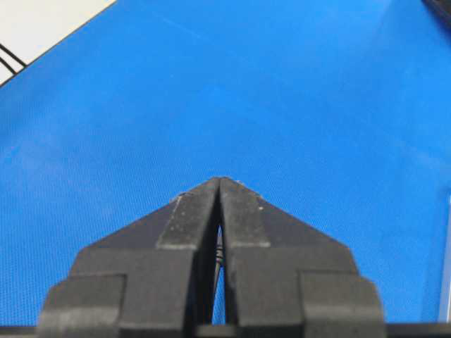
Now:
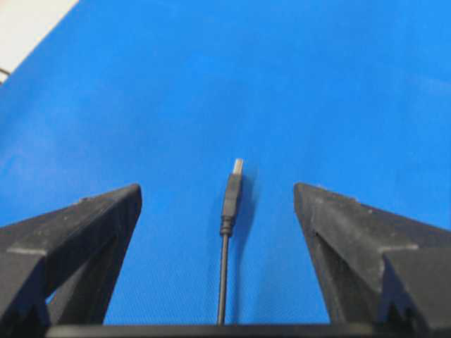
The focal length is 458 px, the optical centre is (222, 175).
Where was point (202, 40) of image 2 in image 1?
[222, 71]
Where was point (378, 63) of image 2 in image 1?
[383, 128]
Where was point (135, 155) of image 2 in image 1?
[140, 166]
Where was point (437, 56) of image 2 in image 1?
[436, 134]
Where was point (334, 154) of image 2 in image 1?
[331, 204]
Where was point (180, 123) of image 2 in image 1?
[188, 144]
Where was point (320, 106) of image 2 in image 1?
[324, 157]
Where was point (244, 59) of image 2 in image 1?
[259, 98]
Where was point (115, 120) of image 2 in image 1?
[126, 128]
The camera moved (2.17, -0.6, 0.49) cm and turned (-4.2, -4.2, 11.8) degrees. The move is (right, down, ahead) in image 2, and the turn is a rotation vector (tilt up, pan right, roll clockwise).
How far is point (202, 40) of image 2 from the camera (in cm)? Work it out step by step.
In image 1: (222, 71)
Lens distortion: small
With the camera's turn undone = (222, 71) rotated by (4.2, 4.2, -11.8) degrees = (230, 34)
Parallax in x = 230 − 202 = 28 px
Pixels from centre = 230 − 222 = 8 px
Depth = (focal length × move right − pixels from centre × move ahead) / parallax = (458 × 2.17 − 8 × 0.49) / 28 = (993.86 − 3.92) / 28 = 989.94 / 28 = 35.4 cm
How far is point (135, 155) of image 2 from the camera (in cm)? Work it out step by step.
In image 1: (140, 166)
Lens distortion: small
With the camera's turn undone = (140, 166) rotated by (4.2, 4.2, -11.8) degrees = (170, 146)
Parallax in x = 170 − 135 = 35 px
Pixels from centre = 170 − 222 = -52 px
Depth = (focal length × move right − pixels from centre × move ahead) / parallax = (458 × 2.17 − (-52) × 0.49) / 35 = (993.86 − (-25.48)) / 35 = 1019.34 / 35 = 29.1 cm
